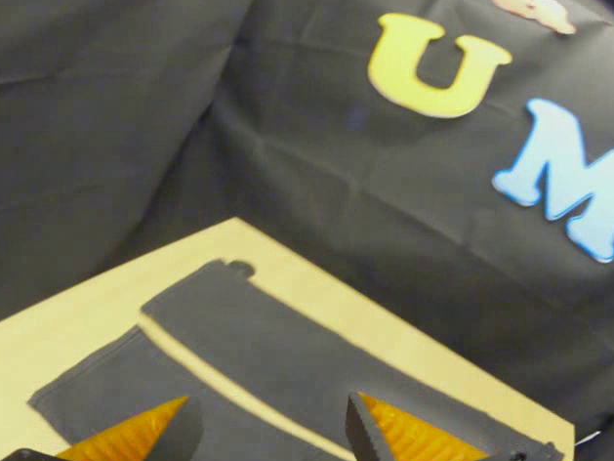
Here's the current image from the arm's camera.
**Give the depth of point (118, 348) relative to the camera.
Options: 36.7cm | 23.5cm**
36.7cm

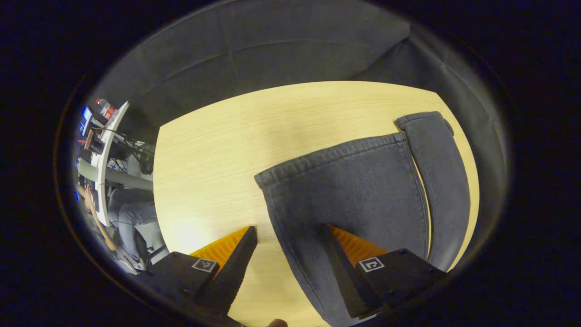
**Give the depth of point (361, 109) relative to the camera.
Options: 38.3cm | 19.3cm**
19.3cm

